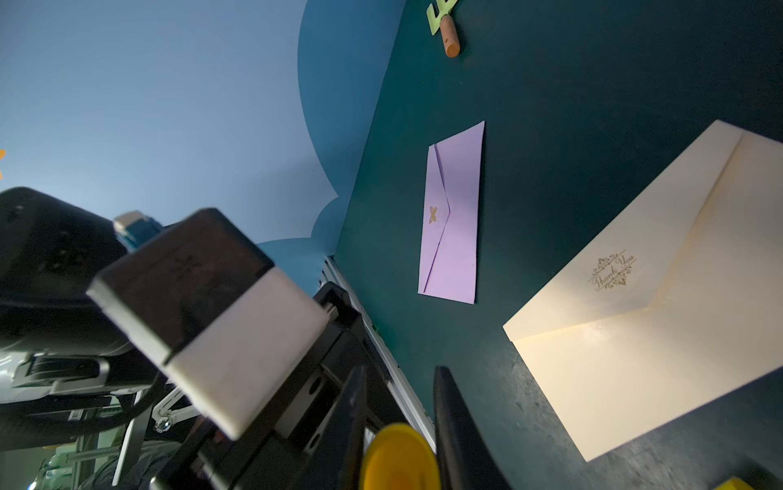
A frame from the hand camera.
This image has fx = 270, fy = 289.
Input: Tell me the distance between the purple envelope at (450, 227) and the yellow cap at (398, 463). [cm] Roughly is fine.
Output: Roughly 32 cm.
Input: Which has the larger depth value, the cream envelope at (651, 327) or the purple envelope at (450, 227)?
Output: That's the purple envelope.
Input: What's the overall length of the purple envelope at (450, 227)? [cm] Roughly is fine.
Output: That's around 22 cm.
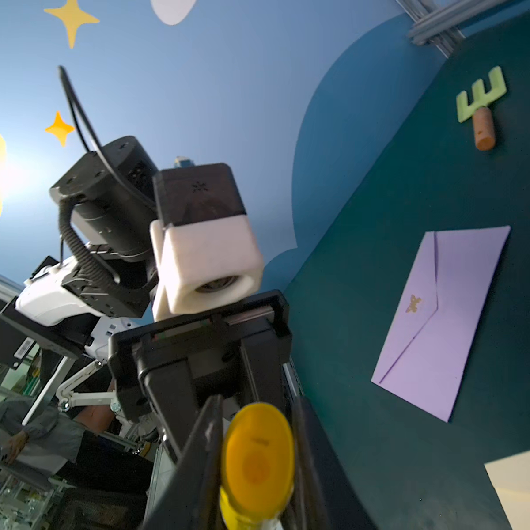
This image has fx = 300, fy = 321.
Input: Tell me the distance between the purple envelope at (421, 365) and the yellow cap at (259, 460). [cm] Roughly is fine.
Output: Roughly 35 cm.
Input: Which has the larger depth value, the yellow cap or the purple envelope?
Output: That's the purple envelope.
